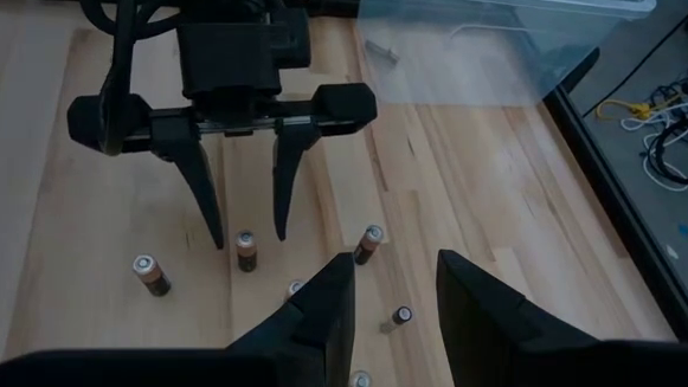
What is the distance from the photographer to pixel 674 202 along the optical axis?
5.456ft

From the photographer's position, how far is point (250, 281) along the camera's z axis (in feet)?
0.966

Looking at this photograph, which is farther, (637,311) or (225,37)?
(637,311)

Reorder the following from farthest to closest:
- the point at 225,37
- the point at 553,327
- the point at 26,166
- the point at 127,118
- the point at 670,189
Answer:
the point at 670,189 > the point at 26,166 > the point at 127,118 > the point at 225,37 > the point at 553,327

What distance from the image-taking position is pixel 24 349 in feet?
0.801

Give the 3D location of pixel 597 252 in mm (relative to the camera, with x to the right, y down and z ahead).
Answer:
(252, 59, 374)

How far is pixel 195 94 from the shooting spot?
20.3 centimetres

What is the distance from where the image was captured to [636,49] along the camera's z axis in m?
2.289

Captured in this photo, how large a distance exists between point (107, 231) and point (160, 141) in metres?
0.113

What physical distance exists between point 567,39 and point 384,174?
0.224 metres

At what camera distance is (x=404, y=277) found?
1.052 feet

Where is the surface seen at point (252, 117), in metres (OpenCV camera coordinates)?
(-0.059, -0.049, 0.253)

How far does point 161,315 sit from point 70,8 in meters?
0.344

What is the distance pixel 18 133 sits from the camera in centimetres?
32.1

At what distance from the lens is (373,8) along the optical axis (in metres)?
0.409

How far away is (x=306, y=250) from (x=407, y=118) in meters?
0.190

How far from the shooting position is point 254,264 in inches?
11.54

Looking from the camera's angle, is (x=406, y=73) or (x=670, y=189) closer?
(x=406, y=73)

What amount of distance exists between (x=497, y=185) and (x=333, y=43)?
0.248 m

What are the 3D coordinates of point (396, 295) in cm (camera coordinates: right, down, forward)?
(4.2, 8.3, 31.1)

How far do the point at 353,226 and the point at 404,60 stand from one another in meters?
0.172

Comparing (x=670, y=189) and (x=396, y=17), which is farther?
(x=670, y=189)

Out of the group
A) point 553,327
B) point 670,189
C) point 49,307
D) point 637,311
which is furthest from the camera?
point 670,189
